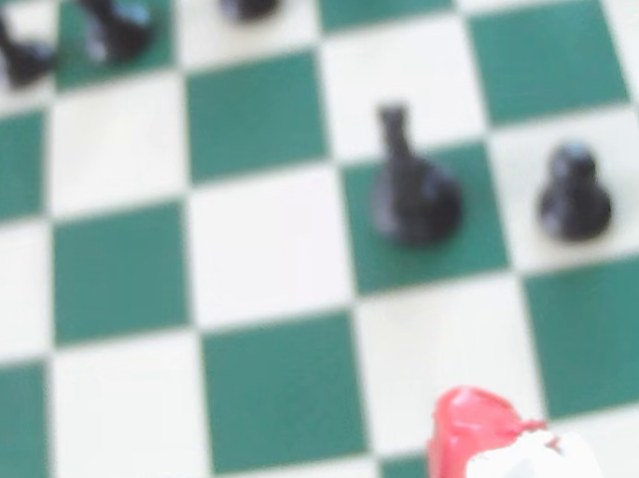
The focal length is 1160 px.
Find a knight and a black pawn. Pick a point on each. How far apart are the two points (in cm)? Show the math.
Knight: pixel (411, 186), depth ≈ 24.2 cm
Black pawn: pixel (574, 193), depth ≈ 23.7 cm
Offset across the image ≈ 3.4 cm
Depth offset = 24.2 - 23.7 = 0.5 cm
Straight-line distance = √(offset across the image² + depth offset²) = √(3.4² + 0.5²) = 3.4 cm
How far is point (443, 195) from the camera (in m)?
0.245
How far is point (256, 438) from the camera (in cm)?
23.7
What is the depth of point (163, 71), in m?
0.277
